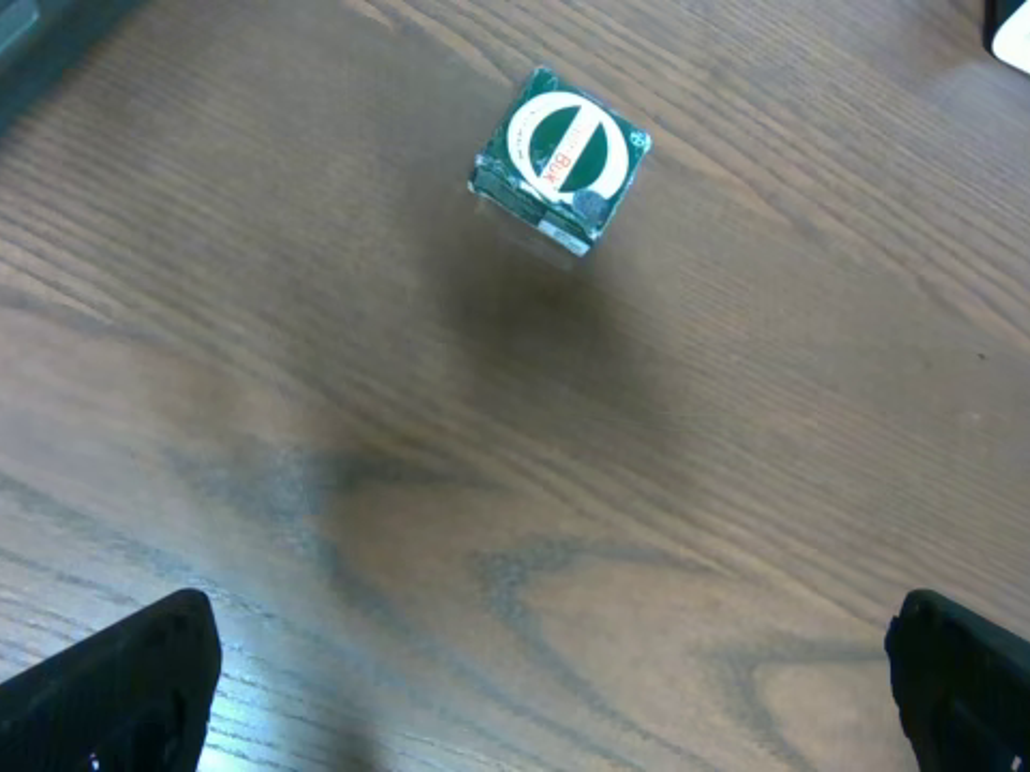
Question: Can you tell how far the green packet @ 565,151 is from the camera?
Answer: 30.7 centimeters

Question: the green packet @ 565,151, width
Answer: 6.2 centimeters

